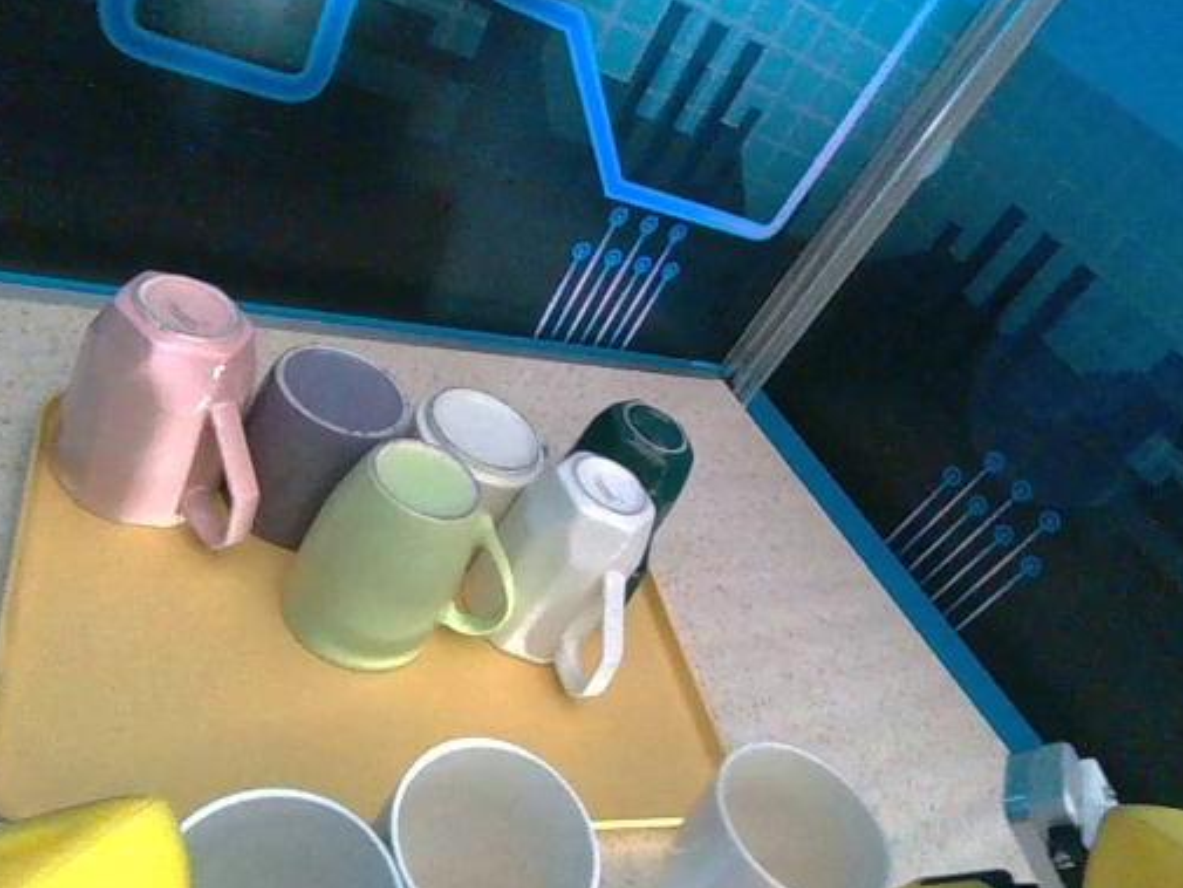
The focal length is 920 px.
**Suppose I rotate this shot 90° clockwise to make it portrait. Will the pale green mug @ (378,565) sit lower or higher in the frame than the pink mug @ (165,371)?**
Lower

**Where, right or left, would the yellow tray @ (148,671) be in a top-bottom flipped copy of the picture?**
Left

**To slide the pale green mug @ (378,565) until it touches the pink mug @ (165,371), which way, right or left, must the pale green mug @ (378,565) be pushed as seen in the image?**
Left

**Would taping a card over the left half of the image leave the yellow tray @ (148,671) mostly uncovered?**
No

